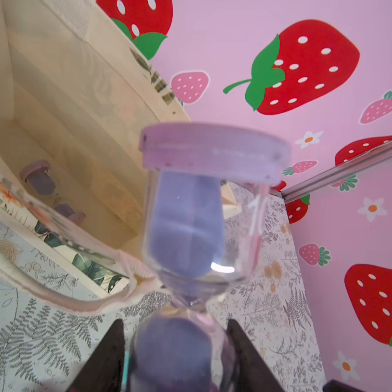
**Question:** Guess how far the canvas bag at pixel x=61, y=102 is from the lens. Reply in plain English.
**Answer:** 252 millimetres, roughly.

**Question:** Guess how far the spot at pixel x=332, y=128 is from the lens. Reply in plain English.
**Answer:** 550 millimetres, roughly.

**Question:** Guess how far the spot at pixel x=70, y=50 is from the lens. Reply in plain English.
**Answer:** 194 millimetres, roughly.

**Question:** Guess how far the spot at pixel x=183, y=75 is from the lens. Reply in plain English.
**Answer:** 384 millimetres, roughly.

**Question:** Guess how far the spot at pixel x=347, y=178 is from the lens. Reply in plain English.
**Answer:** 698 millimetres, roughly.

